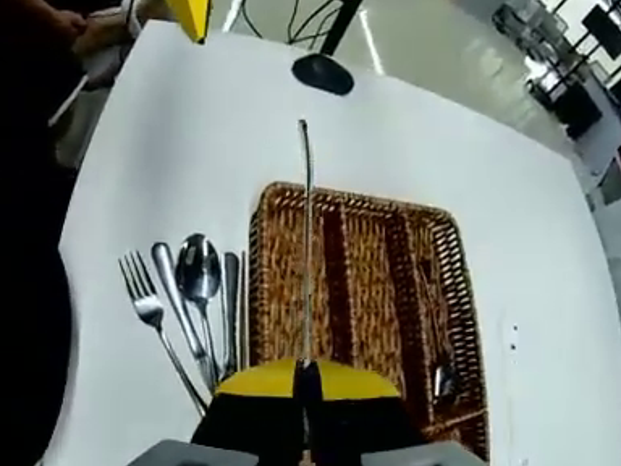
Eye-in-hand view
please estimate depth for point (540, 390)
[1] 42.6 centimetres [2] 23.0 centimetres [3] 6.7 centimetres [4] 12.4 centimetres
1
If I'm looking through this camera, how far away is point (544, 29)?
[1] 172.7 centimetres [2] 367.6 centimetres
2
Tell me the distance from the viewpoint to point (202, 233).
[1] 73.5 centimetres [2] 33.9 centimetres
2
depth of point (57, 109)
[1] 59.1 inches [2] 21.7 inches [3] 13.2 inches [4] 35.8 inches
2
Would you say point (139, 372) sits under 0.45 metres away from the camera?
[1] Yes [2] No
1
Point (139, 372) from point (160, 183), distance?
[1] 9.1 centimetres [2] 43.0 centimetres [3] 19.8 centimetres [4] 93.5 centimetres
3
